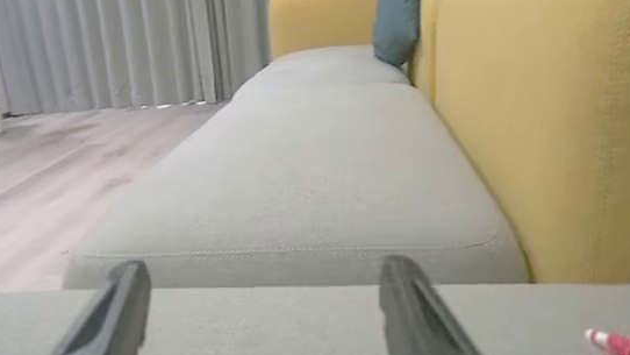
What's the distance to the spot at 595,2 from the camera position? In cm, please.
55.3 centimeters
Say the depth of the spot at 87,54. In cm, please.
389.5 centimeters
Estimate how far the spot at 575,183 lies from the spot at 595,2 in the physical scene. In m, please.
0.166 meters
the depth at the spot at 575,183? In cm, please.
58.9 centimeters
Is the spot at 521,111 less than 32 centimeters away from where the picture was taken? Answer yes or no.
no
